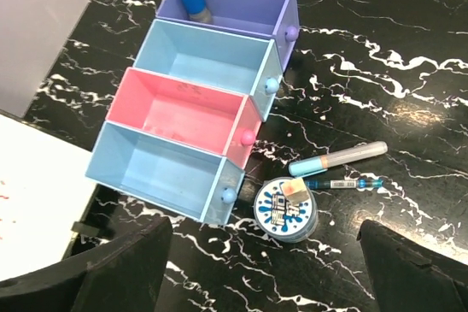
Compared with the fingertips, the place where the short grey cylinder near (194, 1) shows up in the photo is higher.
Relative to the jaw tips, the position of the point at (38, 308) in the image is lower.
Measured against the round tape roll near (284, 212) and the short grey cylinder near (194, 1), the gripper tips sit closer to the round tape roll.
